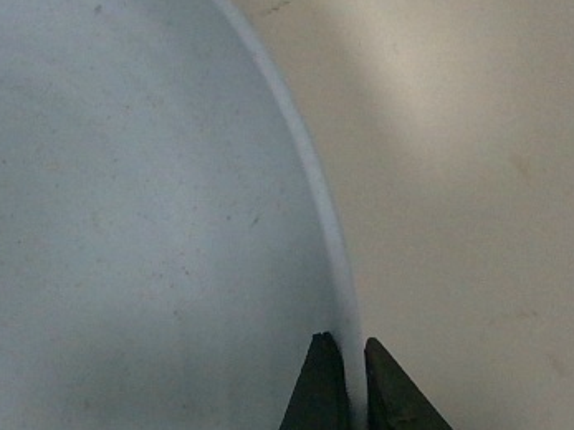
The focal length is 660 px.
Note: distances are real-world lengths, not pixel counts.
The distance of pixel x=105, y=296 from pixel x=516, y=283 is about 3 inches.
The scene depth at pixel x=475, y=144 is 6 inches.
In this image, the depth of pixel x=177, y=258 is roughly 5 inches.
As far as I can tell, pixel x=460, y=225 is 5 inches from the camera.
From where the picture was taken, pixel x=86, y=318 is about 5 inches away.
